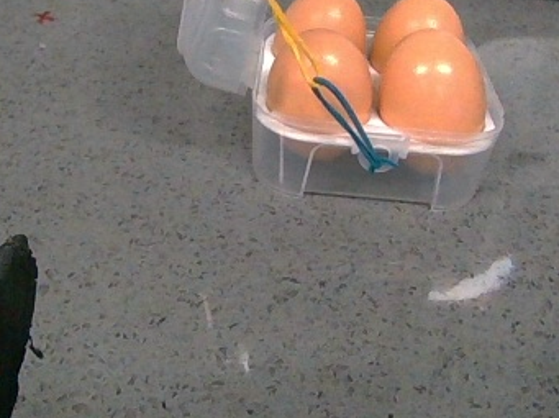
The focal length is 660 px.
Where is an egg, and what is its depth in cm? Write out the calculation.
Location: (420, 10)
Edge pixels: (372, 42), (453, 9)
Span in pixels = √((453 − 372)² + (42 − 9)²) = 87 px
Real span ≈ 3.7 cm
Distance from the camera = focal length × real span / span in pixels = 660 × 3.7 / 87 = 28.1 cm
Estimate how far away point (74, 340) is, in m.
0.203
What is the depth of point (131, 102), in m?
0.319
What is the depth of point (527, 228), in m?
0.258
